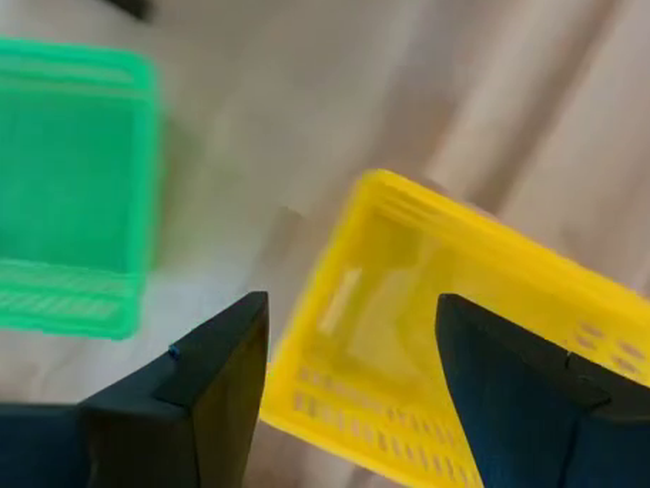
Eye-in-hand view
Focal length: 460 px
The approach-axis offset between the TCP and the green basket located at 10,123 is 0.14 m.
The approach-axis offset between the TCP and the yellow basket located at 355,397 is 0.10 m.
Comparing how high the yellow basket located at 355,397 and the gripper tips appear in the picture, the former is lower.
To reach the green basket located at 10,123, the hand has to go left.
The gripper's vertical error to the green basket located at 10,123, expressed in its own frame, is 0.03 m up.
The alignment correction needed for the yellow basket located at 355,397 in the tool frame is 0.01 m right and 0.10 m down.
